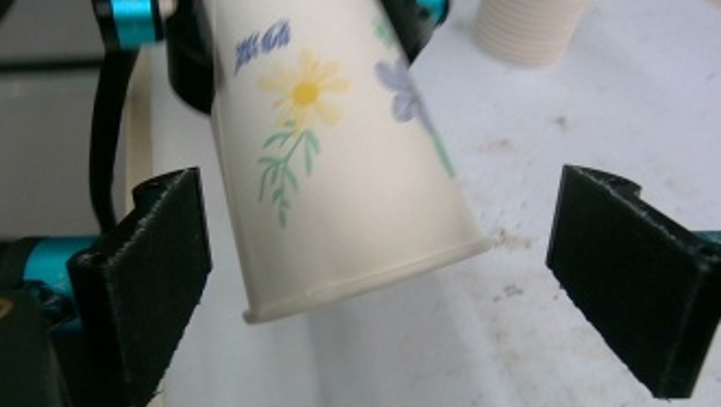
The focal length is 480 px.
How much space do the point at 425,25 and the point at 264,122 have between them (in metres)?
0.063

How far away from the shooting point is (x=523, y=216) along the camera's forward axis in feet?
0.856

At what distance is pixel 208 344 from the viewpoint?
0.646 feet

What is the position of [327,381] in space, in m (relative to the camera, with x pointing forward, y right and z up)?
(0.191, -0.014, -0.073)

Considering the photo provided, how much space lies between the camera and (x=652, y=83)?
0.360 metres

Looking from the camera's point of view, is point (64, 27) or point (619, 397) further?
point (64, 27)

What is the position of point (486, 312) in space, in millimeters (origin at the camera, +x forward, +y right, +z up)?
(220, 58, -51)

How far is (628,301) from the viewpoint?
3.32 inches

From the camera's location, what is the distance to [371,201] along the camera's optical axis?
0.100m

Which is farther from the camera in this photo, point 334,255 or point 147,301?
point 334,255

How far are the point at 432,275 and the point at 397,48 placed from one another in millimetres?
131

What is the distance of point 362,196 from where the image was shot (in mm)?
101

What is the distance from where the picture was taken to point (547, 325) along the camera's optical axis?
0.716 ft

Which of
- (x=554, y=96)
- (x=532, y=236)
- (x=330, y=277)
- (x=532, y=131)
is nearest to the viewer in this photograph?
(x=330, y=277)

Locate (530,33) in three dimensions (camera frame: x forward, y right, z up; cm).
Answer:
(34.4, 12.0, 12.0)

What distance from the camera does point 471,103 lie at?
32.5 cm

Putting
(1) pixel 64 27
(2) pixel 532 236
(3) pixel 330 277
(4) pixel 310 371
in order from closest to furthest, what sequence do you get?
(3) pixel 330 277
(4) pixel 310 371
(2) pixel 532 236
(1) pixel 64 27

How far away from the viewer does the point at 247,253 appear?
10.4 cm

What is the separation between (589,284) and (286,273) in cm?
6.2

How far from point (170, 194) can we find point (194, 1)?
5.5 cm

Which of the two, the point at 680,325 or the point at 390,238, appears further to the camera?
the point at 390,238

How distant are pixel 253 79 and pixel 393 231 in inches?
1.96

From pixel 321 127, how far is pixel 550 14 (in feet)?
0.949
